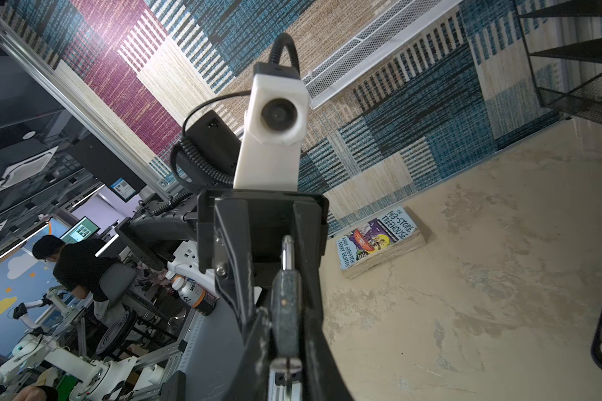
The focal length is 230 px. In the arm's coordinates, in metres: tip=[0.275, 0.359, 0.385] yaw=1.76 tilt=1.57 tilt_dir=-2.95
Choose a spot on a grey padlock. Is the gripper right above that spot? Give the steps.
Grey padlock: at (285, 298)
Going straight down, the gripper lands: below the image
Error right in the image ≈ 0.009 m
Error up in the image ≈ 0.002 m
Image right, in the arm's axes = (cos(yaw), sin(yaw)) = (cos(1.76), sin(1.76)) = (-0.188, 0.982)
Image up, in the arm's axes = (-sin(yaw), cos(yaw)) = (-0.982, -0.188)
Move = error right · image right + error up · image up = 0.009 · (-0.188, 0.982) + 0.002 · (-0.982, -0.188) = (-0.004, 0.008) m
Target = tip + move = (0.275, 0.359) + (-0.004, 0.008) = (0.271, 0.367) m
Distance to move = √((-0.004)² + 0.008²) = 0.009 m
Lined up (within 0.02 m)? 0.009 < 0.02, so yes
